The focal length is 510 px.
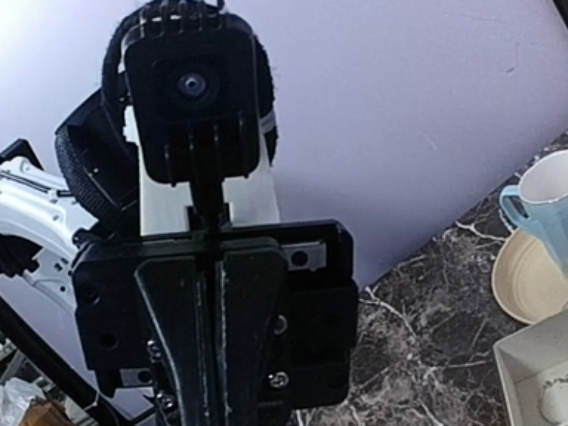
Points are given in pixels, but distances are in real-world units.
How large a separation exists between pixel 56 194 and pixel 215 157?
25.5 cm

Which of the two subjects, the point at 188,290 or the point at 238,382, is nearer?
the point at 238,382

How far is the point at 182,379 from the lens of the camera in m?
0.120

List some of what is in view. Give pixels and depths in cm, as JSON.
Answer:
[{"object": "mug", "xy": [562, 213], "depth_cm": 41.1}]

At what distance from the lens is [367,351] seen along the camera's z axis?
1.985 ft

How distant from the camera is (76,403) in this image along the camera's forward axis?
0.763 m

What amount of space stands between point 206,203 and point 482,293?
46.9 centimetres

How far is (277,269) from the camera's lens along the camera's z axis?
0.152 meters

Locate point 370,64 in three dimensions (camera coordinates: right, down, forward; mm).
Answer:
(123, -206, 684)

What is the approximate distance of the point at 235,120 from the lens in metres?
0.143

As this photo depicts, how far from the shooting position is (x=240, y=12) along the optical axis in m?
0.640

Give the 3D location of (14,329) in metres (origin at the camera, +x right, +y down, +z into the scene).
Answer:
(-0.424, 0.183, 0.706)

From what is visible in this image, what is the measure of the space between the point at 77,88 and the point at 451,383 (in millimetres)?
584

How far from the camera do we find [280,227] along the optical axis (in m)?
0.185

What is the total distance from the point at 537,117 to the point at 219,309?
761mm

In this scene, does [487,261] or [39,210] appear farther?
[487,261]

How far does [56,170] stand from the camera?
0.656 meters

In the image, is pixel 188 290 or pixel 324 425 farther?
pixel 324 425
